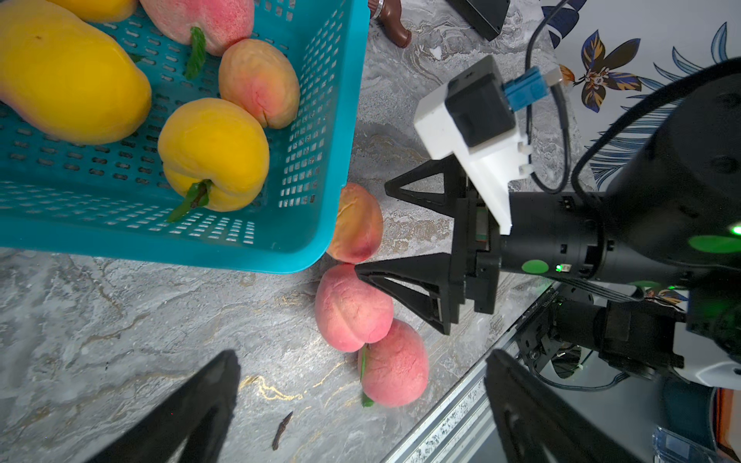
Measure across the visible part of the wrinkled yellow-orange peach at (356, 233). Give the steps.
Physical size ≈ 6.5 cm
Edges: (350, 263), (367, 191)
Size in pixels = √((367 − 350)² + (263 − 191)²) = 74 px
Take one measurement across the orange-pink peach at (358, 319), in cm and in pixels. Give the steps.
Physical size ≈ 7.0 cm
Edges: (319, 286), (381, 338)
Size in pixels = √((381 − 319)² + (338 − 286)²) = 81 px
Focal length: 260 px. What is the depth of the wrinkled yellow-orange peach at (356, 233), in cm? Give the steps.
Distance = focal length × physical size / size in pixels = 260 × 6.5 / 74 = 22.8 cm
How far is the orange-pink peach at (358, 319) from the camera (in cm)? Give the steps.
Distance = focal length × physical size / size in pixels = 260 × 7.0 / 81 = 22.5 cm
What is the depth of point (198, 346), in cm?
23.5
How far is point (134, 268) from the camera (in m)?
0.220
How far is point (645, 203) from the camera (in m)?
0.138
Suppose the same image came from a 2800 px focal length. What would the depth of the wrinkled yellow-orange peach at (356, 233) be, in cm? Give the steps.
Distance = focal length × physical size / size in pixels = 2800 × 6.5 / 74 = 245.9 cm
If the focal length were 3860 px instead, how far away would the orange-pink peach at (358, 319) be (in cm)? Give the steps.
Distance = focal length × physical size / size in pixels = 3860 × 7.0 / 81 = 333.6 cm
